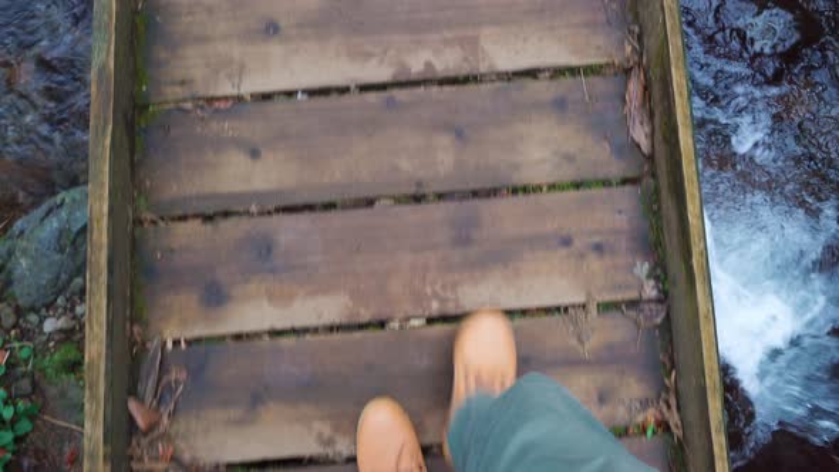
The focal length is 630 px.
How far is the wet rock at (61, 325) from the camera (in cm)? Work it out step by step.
Edges: (42, 326), (75, 321)
Actual size ≈ 14.8 cm
Size in the image = sqrt((75 - 42)^2 + (326 - 321)^2) = 33 px
Depth = focal length * actual size / size in the image = 630 * 14.8 / 33 = 282.5 cm
